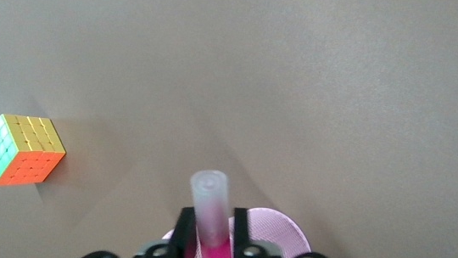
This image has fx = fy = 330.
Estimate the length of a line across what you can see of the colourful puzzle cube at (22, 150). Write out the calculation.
Real size ≈ 8.2 cm
Endpoints: (20, 116), (24, 183)
Apparent size = √((24 - 20)² + (183 - 116)²) = 67 px
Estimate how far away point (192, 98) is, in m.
0.33
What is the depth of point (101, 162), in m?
0.38
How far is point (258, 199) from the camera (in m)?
0.28
